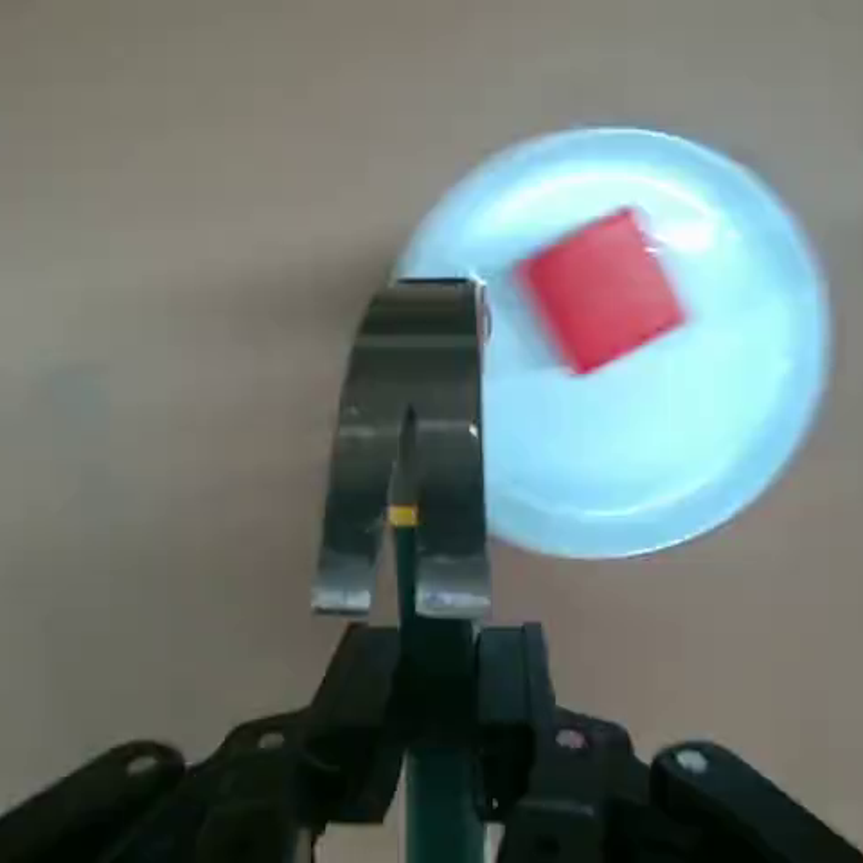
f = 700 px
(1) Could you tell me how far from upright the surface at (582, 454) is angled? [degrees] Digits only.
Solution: 85
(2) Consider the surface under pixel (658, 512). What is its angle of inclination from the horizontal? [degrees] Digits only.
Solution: 34
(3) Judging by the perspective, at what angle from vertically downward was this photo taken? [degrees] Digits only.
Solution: 16
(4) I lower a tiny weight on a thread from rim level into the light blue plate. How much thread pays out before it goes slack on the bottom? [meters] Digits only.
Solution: 0.017
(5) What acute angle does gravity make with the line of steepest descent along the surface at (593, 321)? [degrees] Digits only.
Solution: 71
